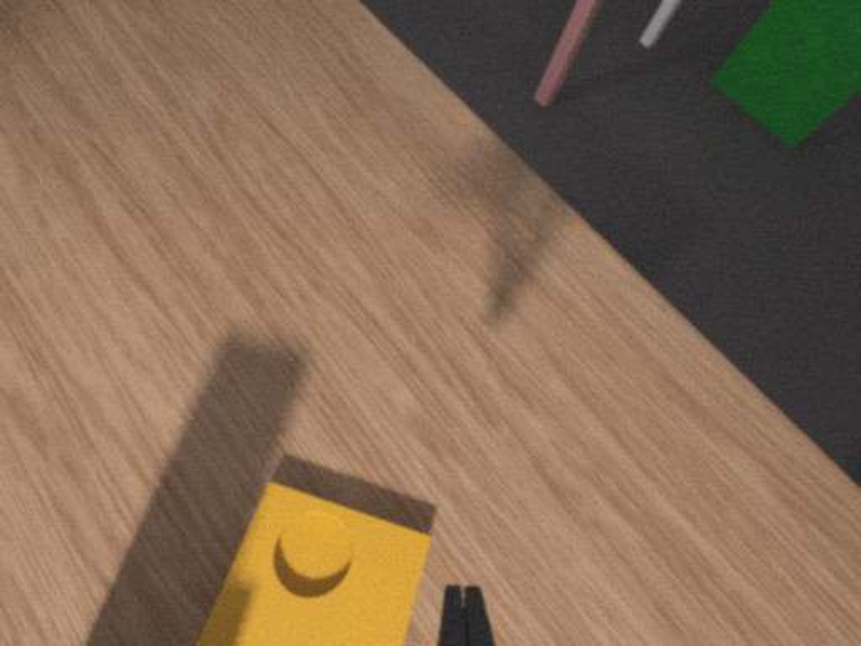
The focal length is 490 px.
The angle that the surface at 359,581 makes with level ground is 0°.
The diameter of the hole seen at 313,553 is 3 cm.
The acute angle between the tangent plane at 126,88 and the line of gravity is 90°.
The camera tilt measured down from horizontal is 60°.
